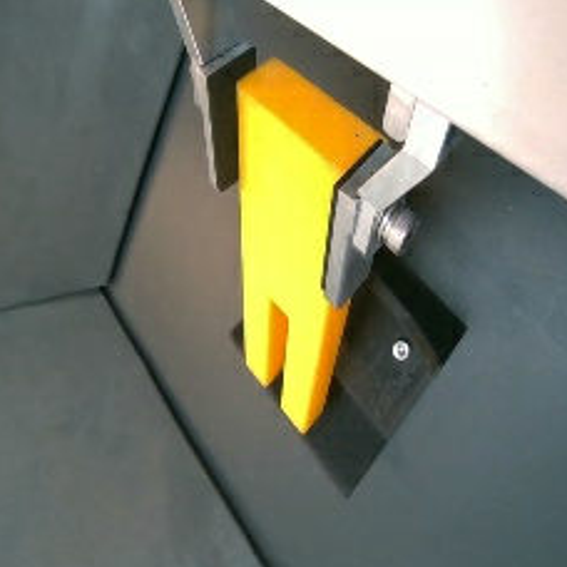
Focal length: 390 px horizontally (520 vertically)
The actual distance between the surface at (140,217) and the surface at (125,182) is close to 30 mm.
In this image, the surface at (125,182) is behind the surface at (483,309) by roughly 144 mm.
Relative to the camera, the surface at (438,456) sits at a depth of 253 mm.
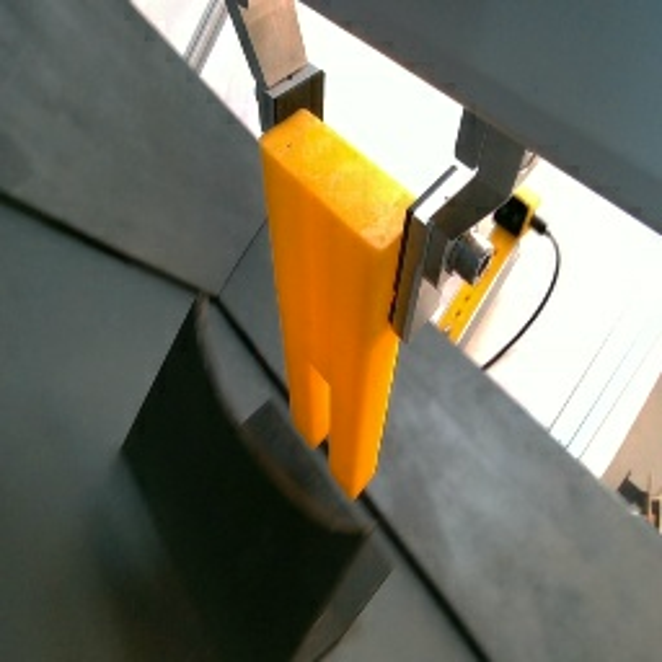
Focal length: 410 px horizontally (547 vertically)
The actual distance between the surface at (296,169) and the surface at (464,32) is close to 61 mm.
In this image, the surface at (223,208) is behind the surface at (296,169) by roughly 402 mm.
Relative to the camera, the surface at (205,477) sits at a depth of 183 mm.
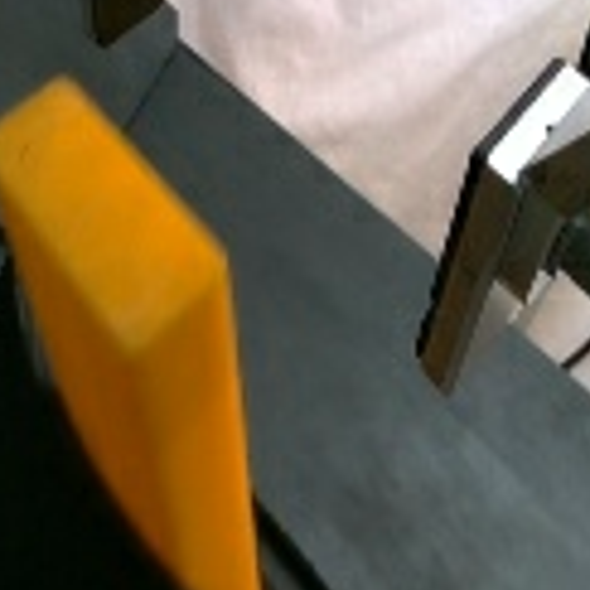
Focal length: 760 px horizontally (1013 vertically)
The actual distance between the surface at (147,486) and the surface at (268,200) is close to 403 mm.
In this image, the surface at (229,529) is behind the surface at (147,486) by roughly 23 mm.
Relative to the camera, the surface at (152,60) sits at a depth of 612 mm.
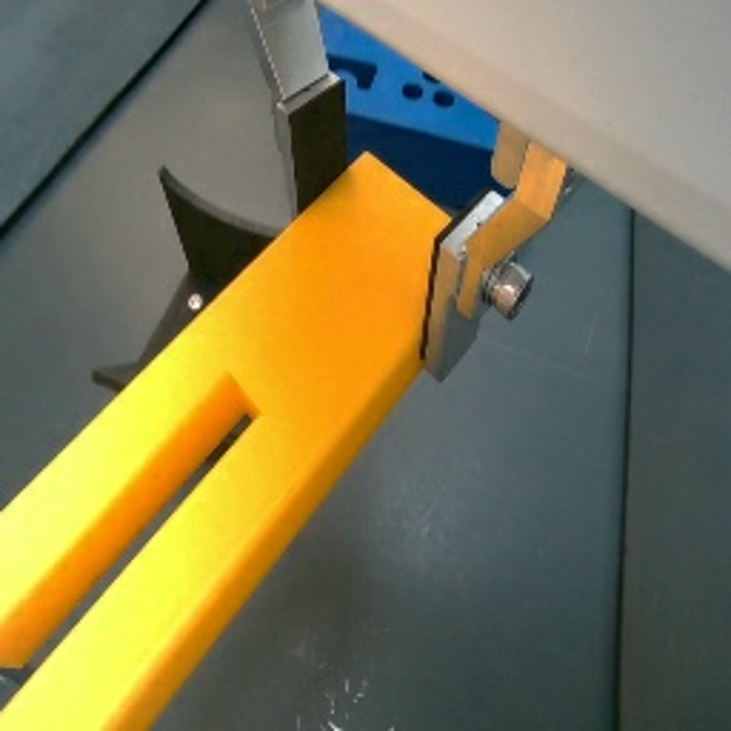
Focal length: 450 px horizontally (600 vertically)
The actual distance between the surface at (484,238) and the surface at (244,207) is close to 316 mm.
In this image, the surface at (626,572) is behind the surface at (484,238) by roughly 146 mm.
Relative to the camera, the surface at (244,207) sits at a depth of 384 mm.
